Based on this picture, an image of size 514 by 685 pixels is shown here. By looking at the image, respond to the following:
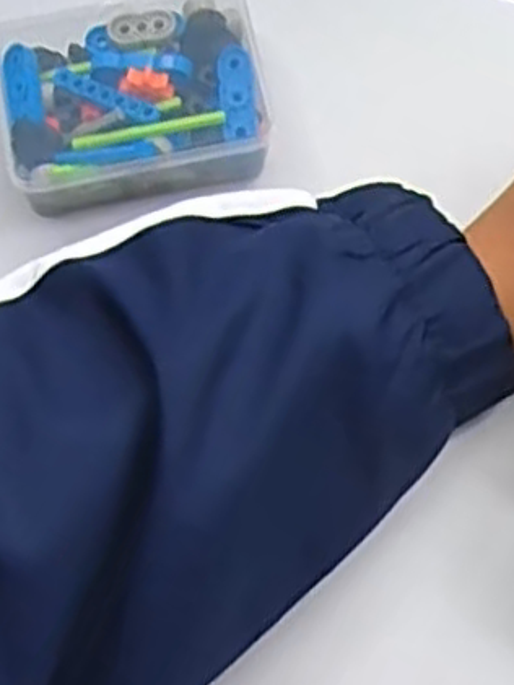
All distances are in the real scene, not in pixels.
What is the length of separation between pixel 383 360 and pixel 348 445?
0.089ft

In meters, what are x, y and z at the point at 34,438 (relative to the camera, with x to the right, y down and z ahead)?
(-0.066, 0.028, 0.295)

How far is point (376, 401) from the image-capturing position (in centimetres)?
30.4

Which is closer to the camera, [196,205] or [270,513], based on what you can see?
[270,513]

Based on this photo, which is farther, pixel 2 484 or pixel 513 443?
pixel 513 443

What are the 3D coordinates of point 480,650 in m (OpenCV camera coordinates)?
(0.072, 0.100, 0.338)

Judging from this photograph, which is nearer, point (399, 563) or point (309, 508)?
point (309, 508)

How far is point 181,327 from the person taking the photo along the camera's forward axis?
0.975ft

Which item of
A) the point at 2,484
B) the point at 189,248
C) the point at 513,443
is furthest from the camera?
the point at 513,443

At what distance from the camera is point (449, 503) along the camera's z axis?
13.78 inches

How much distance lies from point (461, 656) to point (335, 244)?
0.460ft

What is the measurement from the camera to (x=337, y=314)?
0.980 ft

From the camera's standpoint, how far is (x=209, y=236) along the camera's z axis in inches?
12.90

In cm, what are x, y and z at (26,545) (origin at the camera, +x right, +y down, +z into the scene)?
(-6.6, 5.8, 28.7)

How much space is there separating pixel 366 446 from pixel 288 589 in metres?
0.050

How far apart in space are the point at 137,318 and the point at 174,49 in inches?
4.66

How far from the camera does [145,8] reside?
14.19 inches

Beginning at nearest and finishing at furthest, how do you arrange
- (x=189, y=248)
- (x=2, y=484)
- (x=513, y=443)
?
1. (x=2, y=484)
2. (x=189, y=248)
3. (x=513, y=443)

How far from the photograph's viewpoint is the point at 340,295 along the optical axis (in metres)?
0.302

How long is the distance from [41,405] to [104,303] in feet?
0.122

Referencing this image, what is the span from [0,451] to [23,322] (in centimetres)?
4.3

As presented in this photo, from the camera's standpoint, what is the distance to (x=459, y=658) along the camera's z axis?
33.7 centimetres

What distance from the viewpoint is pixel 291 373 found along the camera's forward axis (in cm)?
29.3
